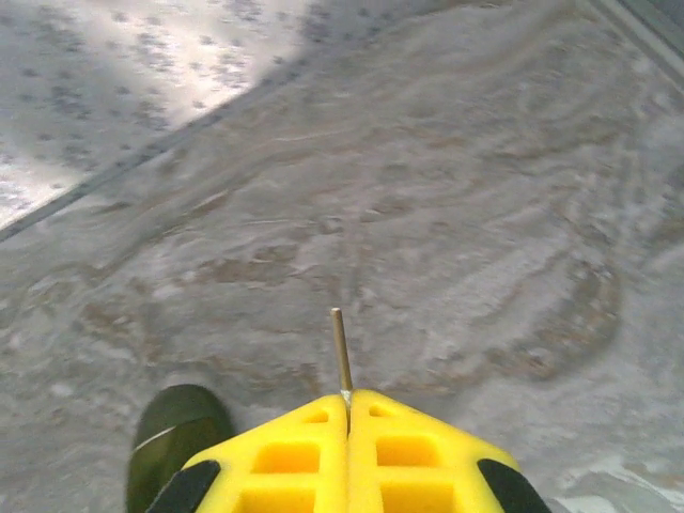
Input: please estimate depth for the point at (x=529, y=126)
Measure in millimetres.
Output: Looks like 386 millimetres.
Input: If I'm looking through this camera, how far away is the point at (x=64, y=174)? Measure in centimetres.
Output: Estimated at 55.1 centimetres.
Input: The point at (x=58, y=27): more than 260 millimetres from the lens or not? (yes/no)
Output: Yes
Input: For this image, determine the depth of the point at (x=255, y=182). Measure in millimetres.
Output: Approximately 470 millimetres.
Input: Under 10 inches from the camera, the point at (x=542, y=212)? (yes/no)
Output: No
